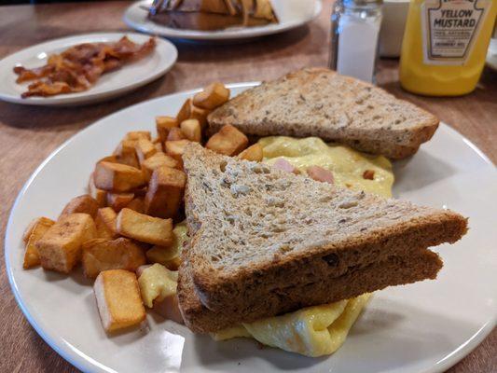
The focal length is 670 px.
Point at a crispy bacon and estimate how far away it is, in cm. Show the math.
Pixel: (81, 66)
Edges: (18, 81), (154, 42)
Apparent span = √((154 − 18)² + (81 − 42)²) = 141 px
True span ≈ 11.7 cm
Distance from the camera = focal length × true span / apparent span = 670 × 11.7 / 141 = 55.6 cm
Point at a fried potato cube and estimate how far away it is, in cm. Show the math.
Pixel: (111, 255)
Edges: (81, 259), (144, 254)
Apparent span = √((144 − 81)² + (259 − 254)²) = 63 px
True span ≈ 3.0 cm
Distance from the camera = focal length × true span / apparent span = 670 × 3.0 / 63 = 31.9 cm
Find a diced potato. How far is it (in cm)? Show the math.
Pixel: (118, 299)
Edges: (111, 269), (125, 326)
Apparent span = √((125 − 111)² + (326 − 269)²) = 59 px
True span ≈ 2.6 cm
Distance from the camera = focal length × true span / apparent span = 670 × 2.6 / 59 = 29.5 cm
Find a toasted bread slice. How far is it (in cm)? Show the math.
Pixel: (296, 240)
Edges: (190, 231), (456, 240)
Apparent span = √((456 − 190)² + (240 − 231)²) = 266 px
True span ≈ 11.8 cm
Distance from the camera = focal length × true span / apparent span = 670 × 11.8 / 266 = 29.7 cm
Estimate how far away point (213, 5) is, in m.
0.622
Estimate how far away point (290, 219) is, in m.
0.318
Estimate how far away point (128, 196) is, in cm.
36.5
